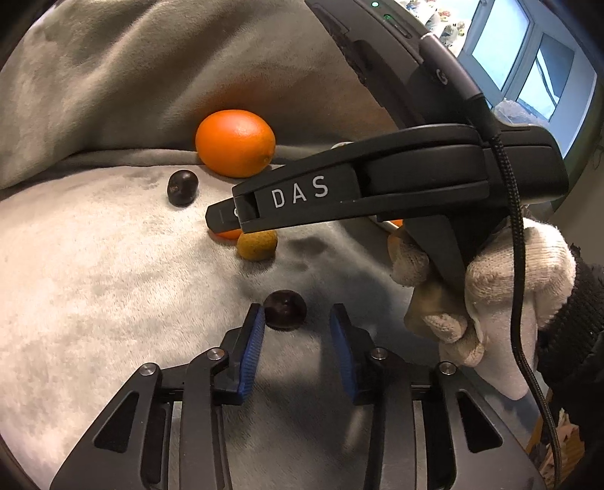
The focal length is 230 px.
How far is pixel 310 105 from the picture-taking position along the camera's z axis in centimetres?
20.2

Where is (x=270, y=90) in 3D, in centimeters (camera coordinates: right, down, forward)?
(-2.5, -14.6, 17.5)

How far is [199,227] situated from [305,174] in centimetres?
11.8

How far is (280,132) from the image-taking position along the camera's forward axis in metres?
0.223

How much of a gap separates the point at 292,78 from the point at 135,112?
0.148 m

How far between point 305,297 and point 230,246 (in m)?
0.061

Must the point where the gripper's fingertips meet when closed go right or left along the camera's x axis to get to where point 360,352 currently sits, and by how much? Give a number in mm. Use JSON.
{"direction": "right", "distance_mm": 24}

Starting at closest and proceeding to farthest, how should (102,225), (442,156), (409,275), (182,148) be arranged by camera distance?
(442,156) → (409,275) → (102,225) → (182,148)

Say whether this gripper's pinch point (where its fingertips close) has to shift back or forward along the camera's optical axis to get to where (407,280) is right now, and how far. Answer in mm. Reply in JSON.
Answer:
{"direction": "back", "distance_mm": 29}

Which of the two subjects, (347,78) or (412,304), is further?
(347,78)

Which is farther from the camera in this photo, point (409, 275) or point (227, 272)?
point (227, 272)

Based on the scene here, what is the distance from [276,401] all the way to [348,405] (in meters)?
0.040

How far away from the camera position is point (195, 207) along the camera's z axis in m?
0.165

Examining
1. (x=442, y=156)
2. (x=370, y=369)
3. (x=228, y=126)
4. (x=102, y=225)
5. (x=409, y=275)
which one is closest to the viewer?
(x=442, y=156)

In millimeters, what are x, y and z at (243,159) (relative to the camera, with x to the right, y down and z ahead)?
(-44, -74, 176)

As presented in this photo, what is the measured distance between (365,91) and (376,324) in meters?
0.230

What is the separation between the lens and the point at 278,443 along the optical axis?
8.4cm

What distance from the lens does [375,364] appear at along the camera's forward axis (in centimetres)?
7.0

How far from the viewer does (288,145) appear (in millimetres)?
244

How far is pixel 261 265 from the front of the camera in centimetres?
15.1

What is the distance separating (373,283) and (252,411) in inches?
4.85

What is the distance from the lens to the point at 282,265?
0.156 meters

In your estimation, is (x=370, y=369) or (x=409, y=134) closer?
(x=409, y=134)

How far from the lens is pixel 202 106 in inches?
6.60

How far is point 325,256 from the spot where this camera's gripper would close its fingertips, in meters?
0.055

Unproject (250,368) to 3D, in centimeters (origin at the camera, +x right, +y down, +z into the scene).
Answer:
(-1.9, 4.6, 8.1)

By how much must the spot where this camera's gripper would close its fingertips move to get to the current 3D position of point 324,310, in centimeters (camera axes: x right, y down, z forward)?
(1.7, 0.3, 1.3)
